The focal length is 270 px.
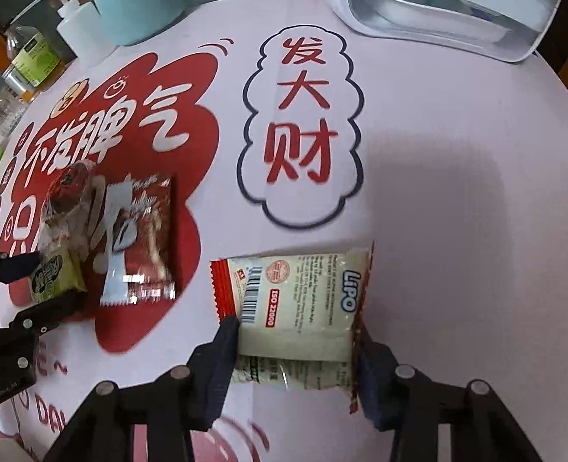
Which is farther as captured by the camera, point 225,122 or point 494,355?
point 225,122

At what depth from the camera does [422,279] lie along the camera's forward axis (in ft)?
0.410

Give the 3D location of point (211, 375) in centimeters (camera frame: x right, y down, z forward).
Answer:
(-2.4, 4.5, 7.3)

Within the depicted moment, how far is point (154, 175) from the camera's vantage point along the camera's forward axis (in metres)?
0.162

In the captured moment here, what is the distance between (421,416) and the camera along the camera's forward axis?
50 millimetres

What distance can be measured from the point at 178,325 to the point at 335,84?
0.640 feet

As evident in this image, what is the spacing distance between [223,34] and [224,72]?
0.082m

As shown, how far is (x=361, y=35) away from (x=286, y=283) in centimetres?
24.4

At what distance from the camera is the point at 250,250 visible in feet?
0.462

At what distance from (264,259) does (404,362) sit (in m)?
0.088

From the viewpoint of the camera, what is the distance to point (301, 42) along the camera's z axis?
0.200 metres

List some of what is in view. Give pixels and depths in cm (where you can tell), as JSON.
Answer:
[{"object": "LIPO packet", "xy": [294, 295], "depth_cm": 10.8}, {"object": "pale tablecloth", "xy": [463, 171], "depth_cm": 14.2}, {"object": "green packet", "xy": [55, 276]}]

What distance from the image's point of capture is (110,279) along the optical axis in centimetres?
13.2

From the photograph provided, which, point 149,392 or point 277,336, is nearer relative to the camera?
point 149,392

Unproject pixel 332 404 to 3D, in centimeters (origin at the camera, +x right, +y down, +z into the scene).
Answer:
(2.4, 8.6, 11.0)

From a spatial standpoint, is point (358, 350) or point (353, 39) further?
point (353, 39)

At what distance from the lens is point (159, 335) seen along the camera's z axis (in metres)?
0.131

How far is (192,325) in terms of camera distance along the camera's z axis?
0.131 metres
